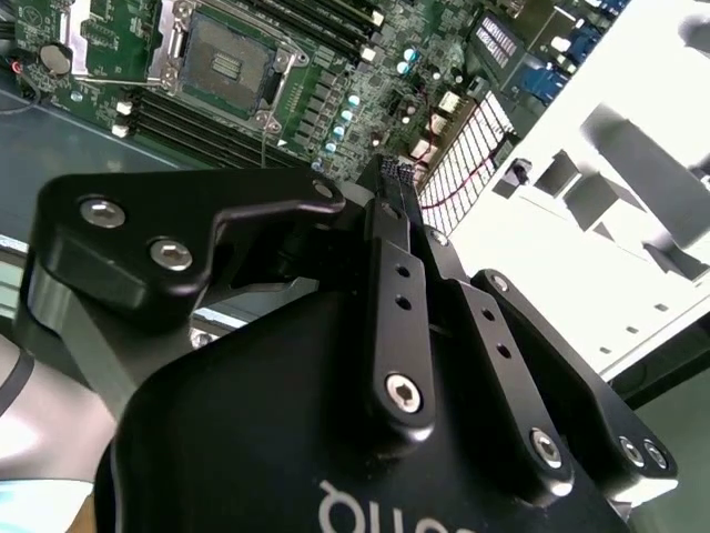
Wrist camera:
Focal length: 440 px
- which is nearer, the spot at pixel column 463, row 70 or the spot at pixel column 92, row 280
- the spot at pixel column 92, row 280
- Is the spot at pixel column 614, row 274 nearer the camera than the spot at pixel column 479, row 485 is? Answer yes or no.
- no
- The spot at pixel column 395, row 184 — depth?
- 15.2 cm
